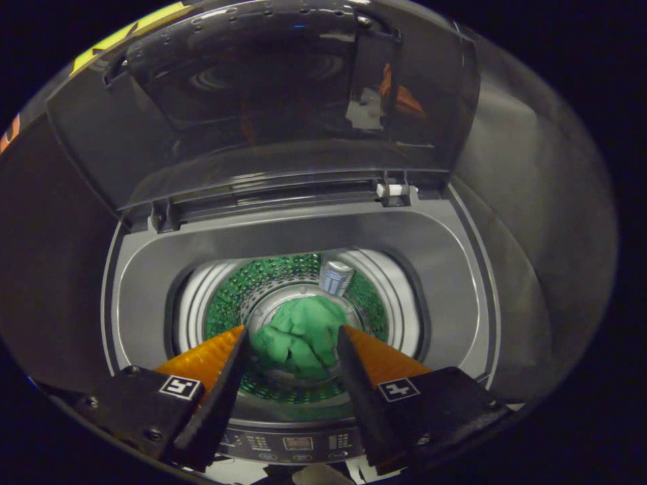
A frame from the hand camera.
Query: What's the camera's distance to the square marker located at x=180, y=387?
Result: 5.1 cm.
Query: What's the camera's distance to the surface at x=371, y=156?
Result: 18.0 cm.
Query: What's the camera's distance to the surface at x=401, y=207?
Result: 18.8 cm.
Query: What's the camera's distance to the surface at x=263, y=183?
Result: 18.4 cm.
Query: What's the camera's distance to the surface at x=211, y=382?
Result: 6.7 cm.
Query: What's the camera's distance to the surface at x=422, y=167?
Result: 19.1 cm.
